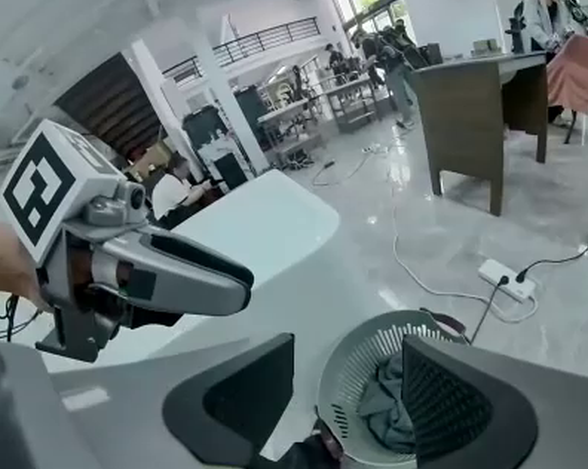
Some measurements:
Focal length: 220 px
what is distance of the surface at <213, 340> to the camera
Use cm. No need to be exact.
40
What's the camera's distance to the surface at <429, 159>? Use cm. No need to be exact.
108
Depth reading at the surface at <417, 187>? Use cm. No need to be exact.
133
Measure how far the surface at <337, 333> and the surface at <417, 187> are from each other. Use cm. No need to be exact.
123
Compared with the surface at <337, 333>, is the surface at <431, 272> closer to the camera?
No.
